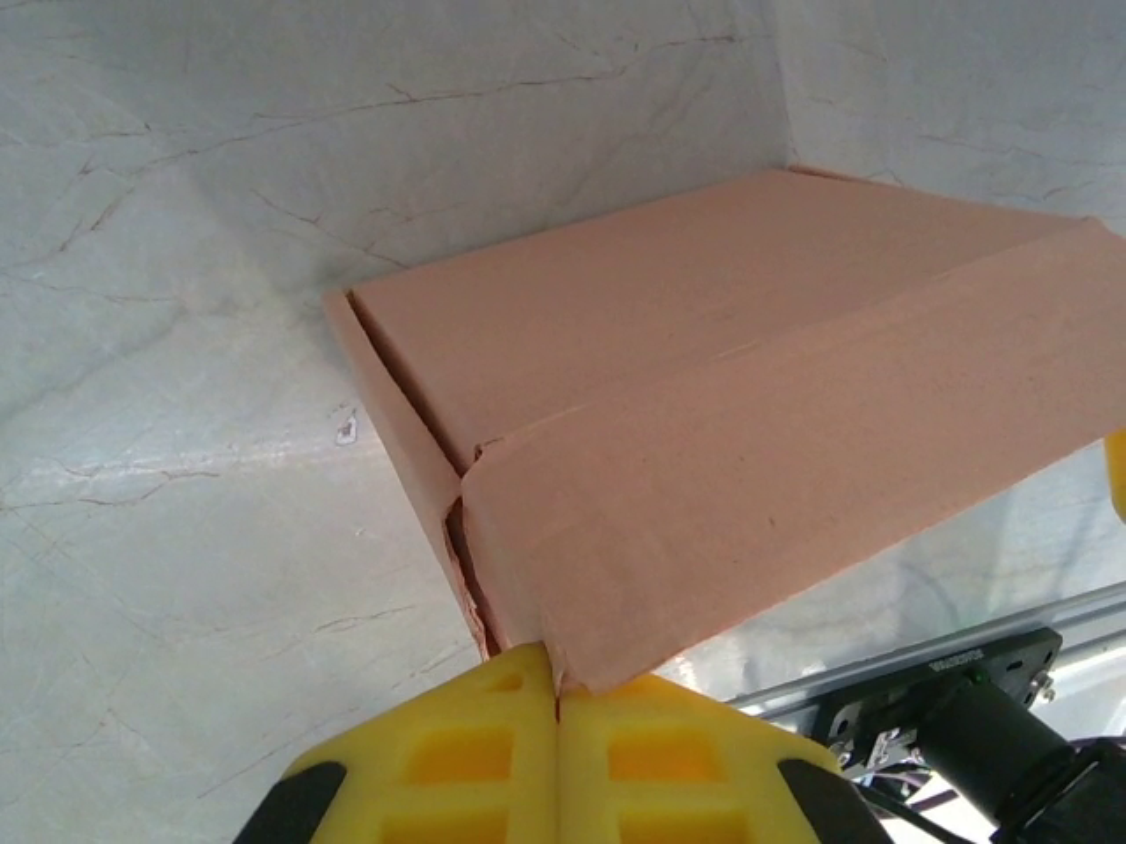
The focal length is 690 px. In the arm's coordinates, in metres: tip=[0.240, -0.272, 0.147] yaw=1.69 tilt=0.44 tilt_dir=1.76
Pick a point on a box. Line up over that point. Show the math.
Box: at (704, 370)
Spot straight below the gripper: (510, 610)
Offset right in the picture ~ 0.037 m
Offset up in the picture ~ 0.032 m
Picture right, in the arm's axes = (cos(yaw), sin(yaw)) = (cos(1.69), sin(1.69)) = (-0.119, 0.993)
Picture up, in the arm's axes = (-sin(yaw), cos(yaw)) = (-0.993, -0.119)
Move = offset right * picture right + offset up * picture up = 0.037 * (-0.119, 0.993) + 0.032 * (-0.993, -0.119) = (-0.036, 0.033) m
New position = tip + move = (0.240, -0.272) + (-0.036, 0.033) = (0.204, -0.239) m
Distance to move = sqrt((-0.036)**2 + 0.033**2) = 0.049 m
Lined up already (within 0.02 m)? 0.049 >= 0.02, so no
